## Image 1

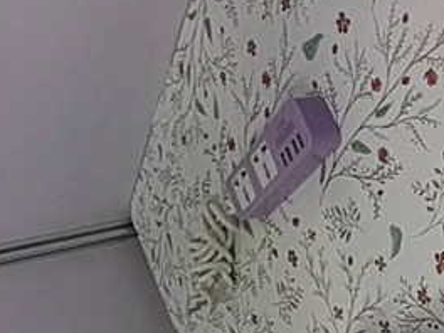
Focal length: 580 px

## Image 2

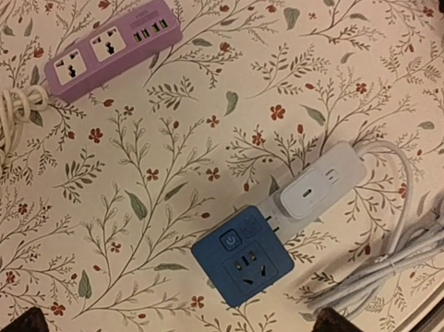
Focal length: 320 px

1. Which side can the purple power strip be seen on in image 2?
Left
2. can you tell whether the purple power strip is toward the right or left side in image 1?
Right
